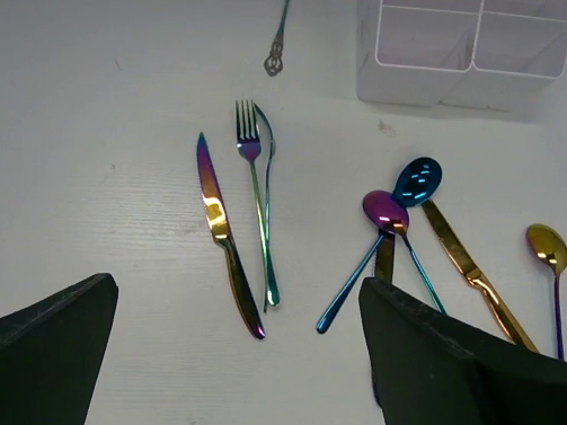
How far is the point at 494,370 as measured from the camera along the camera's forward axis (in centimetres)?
7.1

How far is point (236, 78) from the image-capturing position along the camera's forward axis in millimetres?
481

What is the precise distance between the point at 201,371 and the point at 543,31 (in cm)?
46.7

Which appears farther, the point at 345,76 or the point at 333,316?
the point at 345,76

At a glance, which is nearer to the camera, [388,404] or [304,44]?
[388,404]

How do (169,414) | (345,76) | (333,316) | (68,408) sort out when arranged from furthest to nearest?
(345,76), (333,316), (169,414), (68,408)

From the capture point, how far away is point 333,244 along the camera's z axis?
1.465 feet

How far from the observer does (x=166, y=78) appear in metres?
0.471

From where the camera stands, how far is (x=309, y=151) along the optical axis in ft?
1.542

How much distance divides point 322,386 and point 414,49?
353 mm

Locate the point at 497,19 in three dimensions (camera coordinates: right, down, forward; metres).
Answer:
(0.205, -0.184, 0.442)

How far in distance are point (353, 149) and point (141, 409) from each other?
33.2cm

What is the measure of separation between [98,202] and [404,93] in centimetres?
33.3

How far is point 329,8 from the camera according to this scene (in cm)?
52.1

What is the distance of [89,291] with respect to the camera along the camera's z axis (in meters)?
0.124

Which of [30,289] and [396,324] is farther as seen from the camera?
[30,289]

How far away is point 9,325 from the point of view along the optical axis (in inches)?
3.62

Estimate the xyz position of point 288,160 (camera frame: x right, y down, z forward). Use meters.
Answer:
(0.004, -0.053, 0.464)

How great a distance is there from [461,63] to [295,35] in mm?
178

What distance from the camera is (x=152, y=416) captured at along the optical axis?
382 mm

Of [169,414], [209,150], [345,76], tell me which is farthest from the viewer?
[345,76]

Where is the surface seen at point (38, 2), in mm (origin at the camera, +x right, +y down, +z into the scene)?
(-269, -231, 475)

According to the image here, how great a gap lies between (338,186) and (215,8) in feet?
0.806
